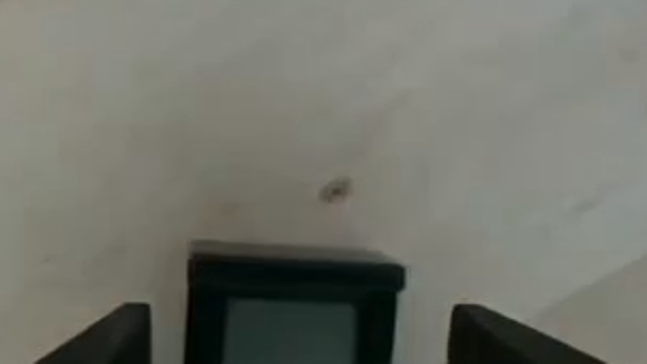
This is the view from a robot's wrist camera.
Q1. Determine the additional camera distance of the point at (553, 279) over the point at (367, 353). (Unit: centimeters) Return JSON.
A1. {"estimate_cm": 2.1}

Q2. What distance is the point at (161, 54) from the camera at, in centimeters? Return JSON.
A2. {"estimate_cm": 11.2}

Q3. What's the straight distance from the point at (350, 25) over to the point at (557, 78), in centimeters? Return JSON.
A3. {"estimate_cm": 3.7}

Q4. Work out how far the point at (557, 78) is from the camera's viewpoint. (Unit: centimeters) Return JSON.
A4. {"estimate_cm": 12.5}

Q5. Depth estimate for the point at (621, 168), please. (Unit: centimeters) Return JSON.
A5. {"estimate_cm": 12.8}

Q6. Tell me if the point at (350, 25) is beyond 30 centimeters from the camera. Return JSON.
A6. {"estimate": false}

